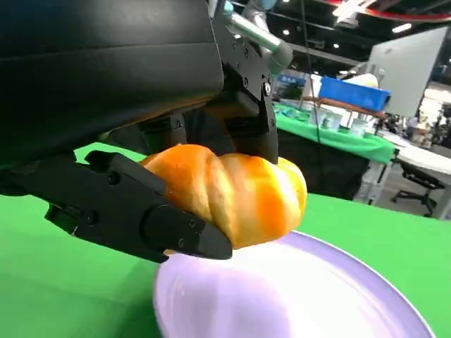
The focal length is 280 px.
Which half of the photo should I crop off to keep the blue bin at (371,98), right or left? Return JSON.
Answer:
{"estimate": "left"}
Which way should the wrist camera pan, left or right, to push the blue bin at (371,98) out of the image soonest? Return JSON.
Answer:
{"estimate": "left"}
